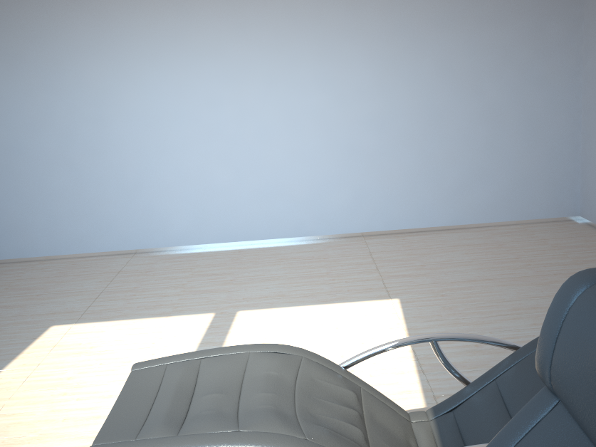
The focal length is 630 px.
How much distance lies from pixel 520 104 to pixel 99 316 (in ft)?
14.7

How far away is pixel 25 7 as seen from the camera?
19.9 ft

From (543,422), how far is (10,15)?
6.23m

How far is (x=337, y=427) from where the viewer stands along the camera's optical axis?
2.06 metres

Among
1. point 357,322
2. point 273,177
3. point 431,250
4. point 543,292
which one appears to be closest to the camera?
point 357,322

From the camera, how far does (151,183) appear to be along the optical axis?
255 inches

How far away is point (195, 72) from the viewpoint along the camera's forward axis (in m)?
6.22

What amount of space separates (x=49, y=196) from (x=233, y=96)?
2.14m

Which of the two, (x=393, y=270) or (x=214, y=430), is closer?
(x=214, y=430)

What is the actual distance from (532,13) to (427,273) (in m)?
2.91

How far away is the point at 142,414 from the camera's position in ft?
6.75

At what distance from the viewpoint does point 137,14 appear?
6.09 metres

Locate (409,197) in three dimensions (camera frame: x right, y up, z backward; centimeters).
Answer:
(116, 27, -654)

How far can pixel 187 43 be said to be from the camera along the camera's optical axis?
6.16m

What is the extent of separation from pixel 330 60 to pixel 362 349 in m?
3.29

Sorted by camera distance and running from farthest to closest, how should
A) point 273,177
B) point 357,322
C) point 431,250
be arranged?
point 273,177
point 431,250
point 357,322

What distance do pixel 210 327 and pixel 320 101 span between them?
278cm

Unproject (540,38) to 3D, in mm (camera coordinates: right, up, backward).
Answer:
(2416, 1839, -6177)

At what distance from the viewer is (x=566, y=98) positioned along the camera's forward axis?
6.32 metres

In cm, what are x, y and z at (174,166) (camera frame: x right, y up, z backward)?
(-126, 58, -643)

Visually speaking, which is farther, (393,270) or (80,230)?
(80,230)

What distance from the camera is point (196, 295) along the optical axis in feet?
17.1

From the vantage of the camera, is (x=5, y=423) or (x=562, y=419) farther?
(x=5, y=423)
